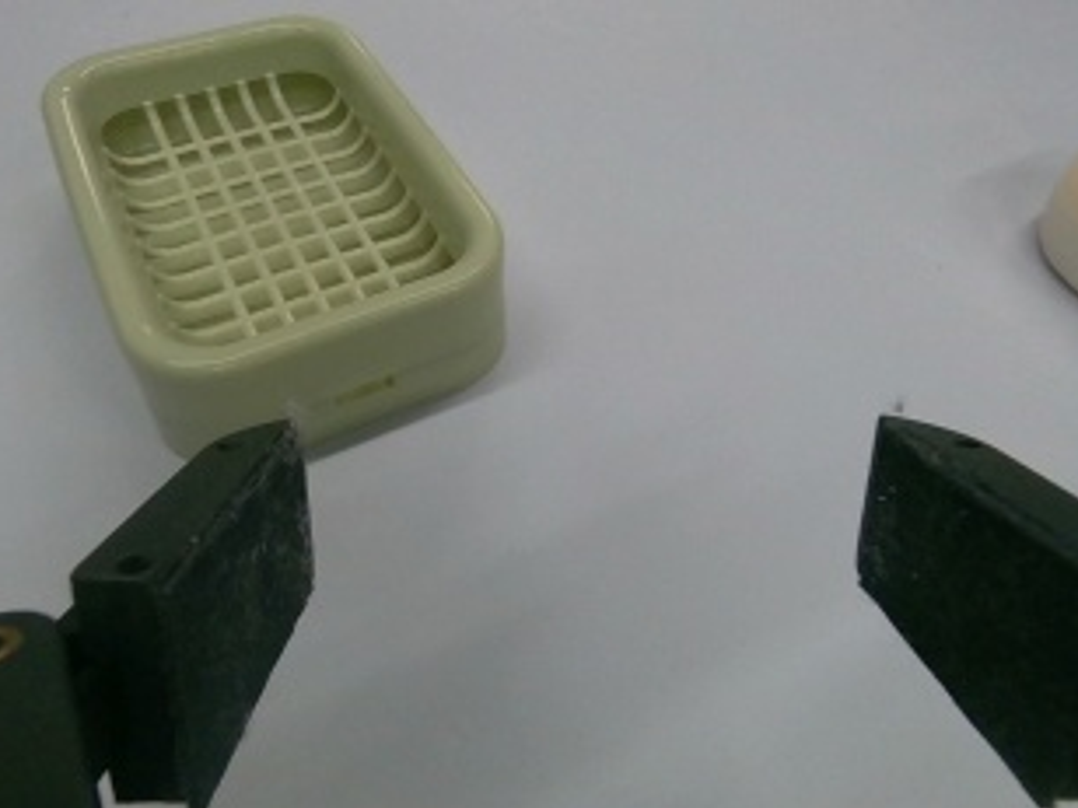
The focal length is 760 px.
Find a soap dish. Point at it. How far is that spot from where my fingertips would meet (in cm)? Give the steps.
Where the fingertips would meet: pixel (572, 470), depth ≈ 11.4 cm
Soap dish: pixel (274, 218), depth ≈ 19.2 cm
Ahead = object depth - fingertip depth = 19.2 - 11.4 = 7.8 cm
Right of the fingertips ≈ -6.9 cm
Down from the fingertips ≈ -5.9 cm
Total distance = √(ahead² + right² + down²) = √(7.8² + (-6.9)² + (-5.9)²) = 12.0 cm
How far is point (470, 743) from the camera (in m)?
0.139
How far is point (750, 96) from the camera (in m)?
0.266
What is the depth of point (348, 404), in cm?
16.8
